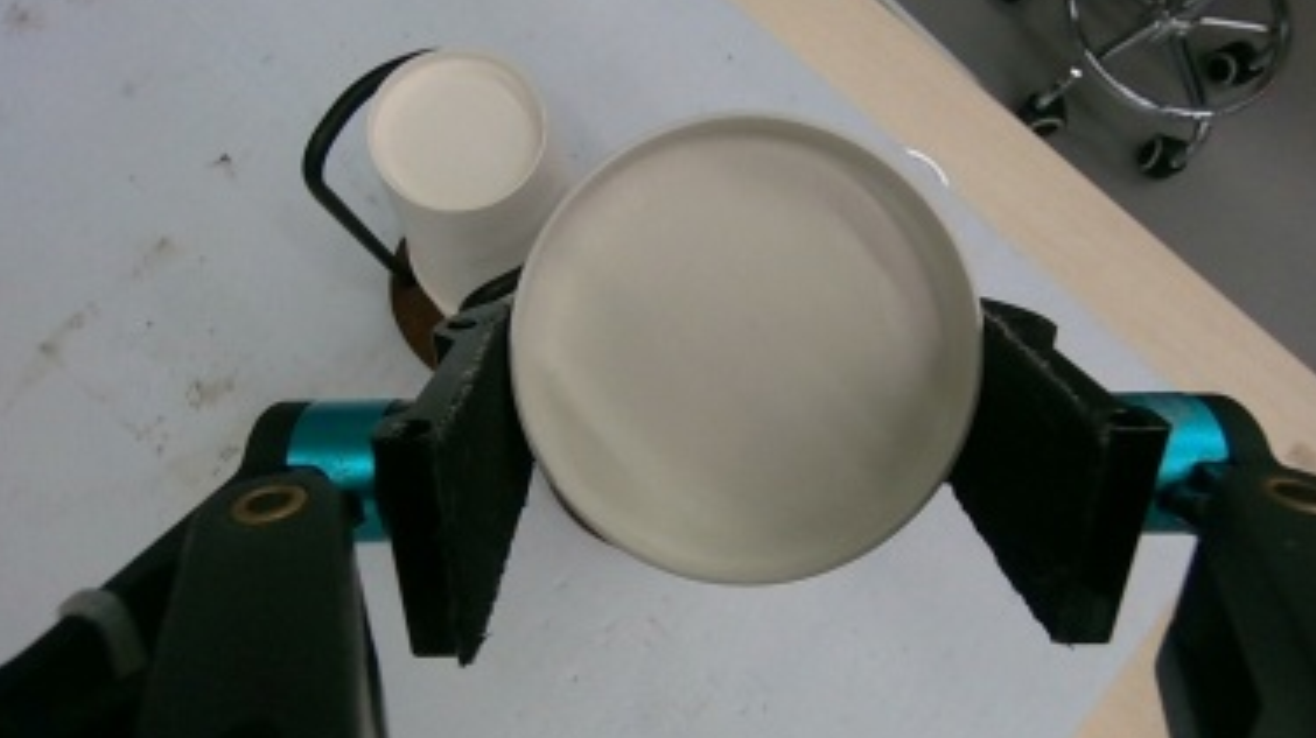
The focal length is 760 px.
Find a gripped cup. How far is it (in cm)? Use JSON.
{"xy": [747, 348], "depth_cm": 9.8}
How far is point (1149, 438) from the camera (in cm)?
7.3
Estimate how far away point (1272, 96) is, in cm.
113.5
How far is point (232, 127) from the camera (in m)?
0.375
